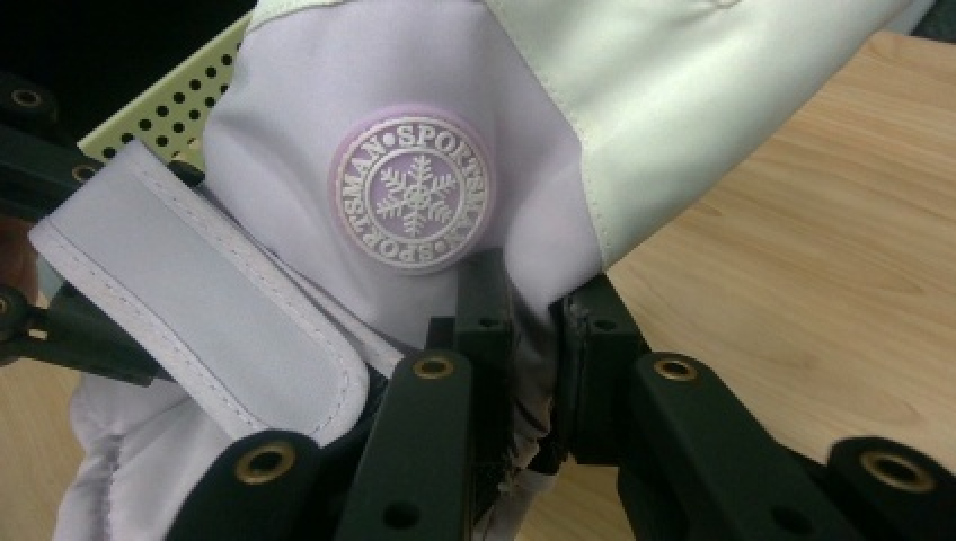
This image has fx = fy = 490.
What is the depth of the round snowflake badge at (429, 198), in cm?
8.4
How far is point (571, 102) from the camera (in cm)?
8.4
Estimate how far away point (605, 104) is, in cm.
8.3
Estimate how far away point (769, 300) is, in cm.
25.2
